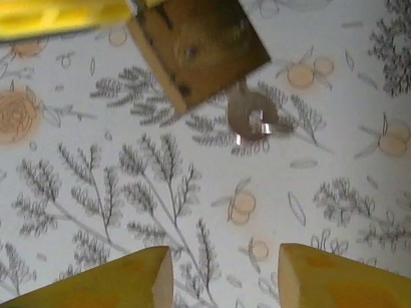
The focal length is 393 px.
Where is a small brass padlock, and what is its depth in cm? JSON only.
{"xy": [202, 40], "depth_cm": 9.3}
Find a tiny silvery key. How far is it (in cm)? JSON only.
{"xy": [248, 118], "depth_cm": 17.3}
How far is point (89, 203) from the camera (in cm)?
17.5
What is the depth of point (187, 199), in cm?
16.9
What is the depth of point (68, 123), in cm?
18.5
